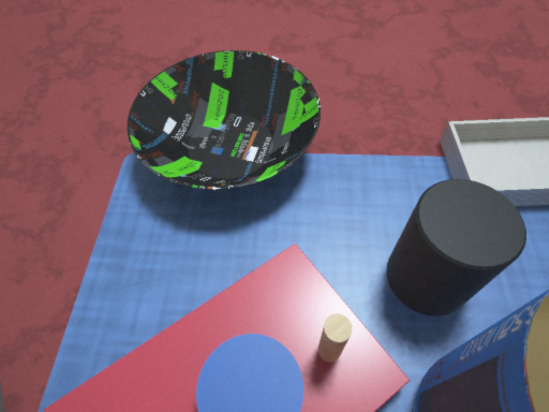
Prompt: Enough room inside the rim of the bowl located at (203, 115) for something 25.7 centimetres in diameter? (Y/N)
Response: N

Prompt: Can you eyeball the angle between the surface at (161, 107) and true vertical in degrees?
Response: 43°

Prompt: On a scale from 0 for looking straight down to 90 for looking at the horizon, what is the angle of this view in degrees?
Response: 33°

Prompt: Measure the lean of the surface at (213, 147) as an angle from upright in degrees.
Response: 90°

